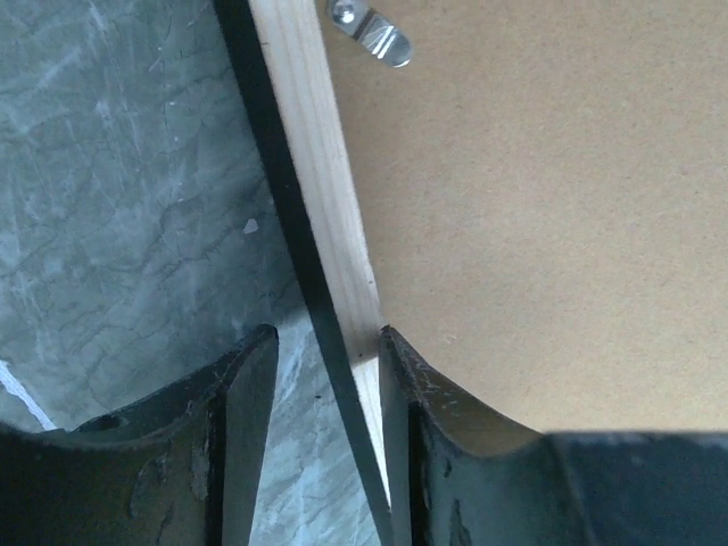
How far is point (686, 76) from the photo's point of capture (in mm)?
162

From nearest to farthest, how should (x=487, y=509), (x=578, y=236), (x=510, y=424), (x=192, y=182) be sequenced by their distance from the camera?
(x=487, y=509)
(x=510, y=424)
(x=192, y=182)
(x=578, y=236)

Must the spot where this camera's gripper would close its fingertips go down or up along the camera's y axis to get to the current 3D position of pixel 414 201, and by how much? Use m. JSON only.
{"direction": "up", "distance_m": 0.041}

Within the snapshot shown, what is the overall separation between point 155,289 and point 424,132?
88 millimetres

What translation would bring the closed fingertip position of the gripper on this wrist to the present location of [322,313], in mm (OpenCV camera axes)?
(-1, -6, 2)

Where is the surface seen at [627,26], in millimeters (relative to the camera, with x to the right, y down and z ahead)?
(80, -75, 151)

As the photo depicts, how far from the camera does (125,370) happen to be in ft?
0.420

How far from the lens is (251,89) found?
4.72 inches

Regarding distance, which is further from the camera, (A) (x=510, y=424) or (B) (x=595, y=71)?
(B) (x=595, y=71)

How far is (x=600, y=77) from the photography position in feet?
0.506

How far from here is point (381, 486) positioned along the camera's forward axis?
18.7cm

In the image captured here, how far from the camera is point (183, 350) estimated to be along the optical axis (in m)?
0.136

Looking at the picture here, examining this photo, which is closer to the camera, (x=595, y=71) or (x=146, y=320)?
(x=146, y=320)

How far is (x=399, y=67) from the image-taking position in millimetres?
138

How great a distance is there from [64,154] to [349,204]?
0.227 feet

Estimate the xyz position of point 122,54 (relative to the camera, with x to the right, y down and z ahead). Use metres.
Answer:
(-0.053, -0.048, 0.105)

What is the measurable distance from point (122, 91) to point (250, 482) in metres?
0.093

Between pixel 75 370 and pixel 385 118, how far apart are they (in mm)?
107

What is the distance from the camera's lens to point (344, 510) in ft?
0.657

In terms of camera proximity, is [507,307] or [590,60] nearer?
[590,60]

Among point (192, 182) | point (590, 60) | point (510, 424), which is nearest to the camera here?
point (510, 424)

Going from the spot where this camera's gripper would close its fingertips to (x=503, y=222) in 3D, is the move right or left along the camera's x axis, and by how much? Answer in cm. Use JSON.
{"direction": "right", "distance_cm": 5.9}

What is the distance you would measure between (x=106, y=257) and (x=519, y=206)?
0.126 m

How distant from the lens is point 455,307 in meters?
0.178

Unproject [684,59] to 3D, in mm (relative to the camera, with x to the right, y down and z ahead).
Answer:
(102, -68, 160)

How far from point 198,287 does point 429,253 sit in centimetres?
7.5

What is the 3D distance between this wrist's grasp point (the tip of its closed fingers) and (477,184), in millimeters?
68
